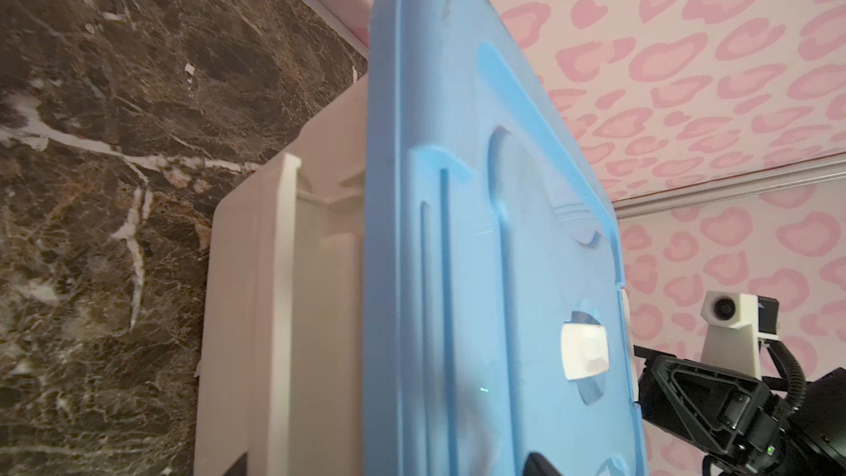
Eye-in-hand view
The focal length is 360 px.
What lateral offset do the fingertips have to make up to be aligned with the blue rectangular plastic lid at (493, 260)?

38 mm to the right

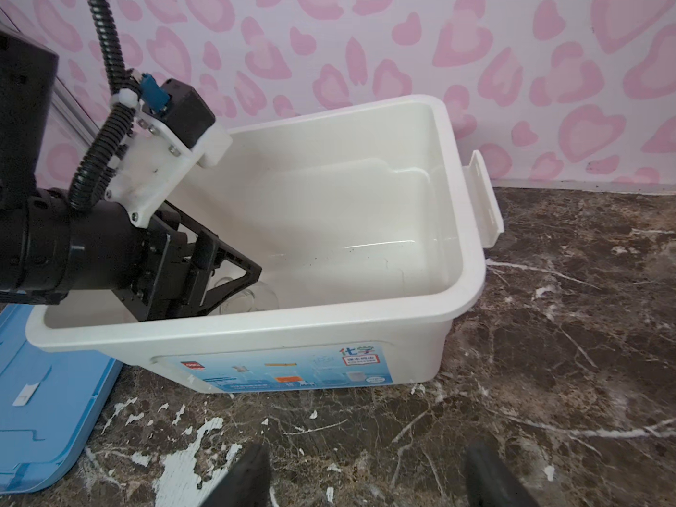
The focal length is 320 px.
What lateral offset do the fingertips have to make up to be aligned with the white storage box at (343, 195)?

21 mm to the left

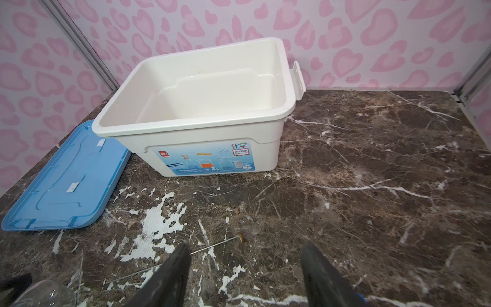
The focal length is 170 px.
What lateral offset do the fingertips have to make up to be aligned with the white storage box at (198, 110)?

121 mm to the left

